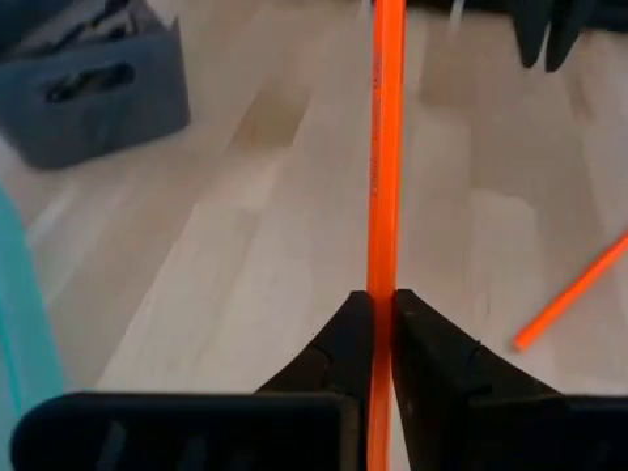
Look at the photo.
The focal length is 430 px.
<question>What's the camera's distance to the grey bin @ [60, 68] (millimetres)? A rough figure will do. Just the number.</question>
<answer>267</answer>
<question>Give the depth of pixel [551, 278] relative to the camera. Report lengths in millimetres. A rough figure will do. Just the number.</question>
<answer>263</answer>
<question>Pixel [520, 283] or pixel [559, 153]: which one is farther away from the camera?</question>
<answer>pixel [559, 153]</answer>
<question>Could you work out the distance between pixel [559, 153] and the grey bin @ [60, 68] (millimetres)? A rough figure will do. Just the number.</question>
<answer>366</answer>
